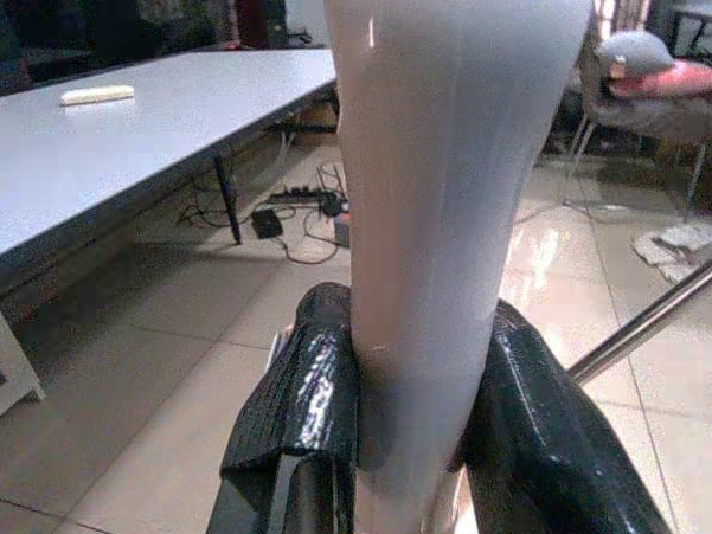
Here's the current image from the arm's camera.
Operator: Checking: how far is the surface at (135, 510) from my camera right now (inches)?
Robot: It's 34.7 in away.
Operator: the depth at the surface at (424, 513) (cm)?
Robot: Approximately 8.6 cm.
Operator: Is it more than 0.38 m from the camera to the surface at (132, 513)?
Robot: yes
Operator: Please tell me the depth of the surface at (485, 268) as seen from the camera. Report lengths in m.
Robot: Its depth is about 0.059 m.
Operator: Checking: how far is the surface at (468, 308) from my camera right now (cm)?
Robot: Maybe 6.1 cm.
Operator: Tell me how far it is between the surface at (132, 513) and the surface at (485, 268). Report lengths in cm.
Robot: roughly 102.5 cm
